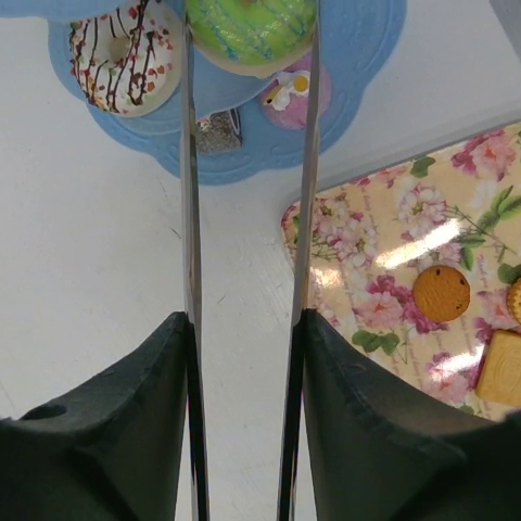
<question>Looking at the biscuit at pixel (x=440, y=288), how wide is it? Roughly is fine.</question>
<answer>Roughly 4 cm.</answer>
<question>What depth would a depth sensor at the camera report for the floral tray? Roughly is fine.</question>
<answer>Roughly 35 cm.</answer>
